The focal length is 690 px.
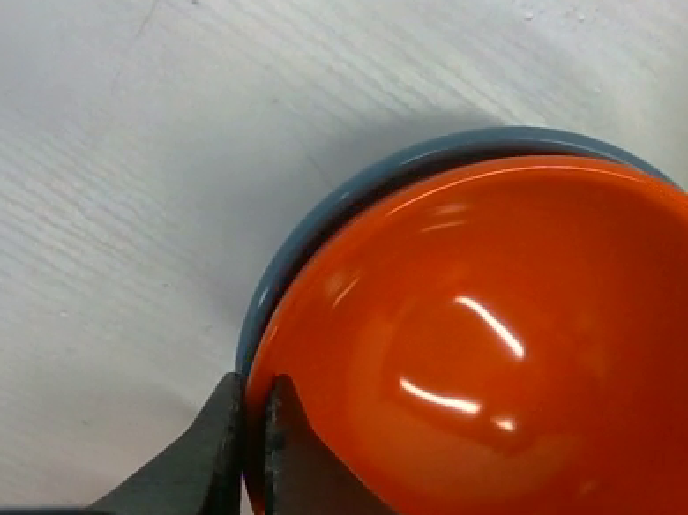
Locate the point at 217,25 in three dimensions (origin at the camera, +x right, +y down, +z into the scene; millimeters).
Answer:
(-32, -57, 173)

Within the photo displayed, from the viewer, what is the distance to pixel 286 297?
0.131 meters

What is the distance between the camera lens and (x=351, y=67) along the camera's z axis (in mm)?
179

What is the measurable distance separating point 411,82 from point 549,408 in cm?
9.3

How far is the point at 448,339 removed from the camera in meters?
0.185

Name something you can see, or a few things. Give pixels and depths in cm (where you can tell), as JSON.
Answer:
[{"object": "orange bowl", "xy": [544, 341], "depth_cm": 18.2}, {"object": "blue bowl", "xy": [491, 141]}]

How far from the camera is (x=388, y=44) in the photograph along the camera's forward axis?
178mm

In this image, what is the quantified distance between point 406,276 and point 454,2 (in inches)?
2.70

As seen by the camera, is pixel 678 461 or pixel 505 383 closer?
pixel 678 461

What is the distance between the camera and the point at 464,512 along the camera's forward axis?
18.2 cm

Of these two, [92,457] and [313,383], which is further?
[92,457]

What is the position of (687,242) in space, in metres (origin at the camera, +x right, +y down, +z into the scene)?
(0.071, -0.003, 0.148)

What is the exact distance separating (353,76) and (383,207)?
0.186ft

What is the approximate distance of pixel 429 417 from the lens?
188 mm

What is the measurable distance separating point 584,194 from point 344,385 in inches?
2.96

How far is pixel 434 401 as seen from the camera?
0.616 ft

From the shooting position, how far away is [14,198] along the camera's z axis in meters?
0.177
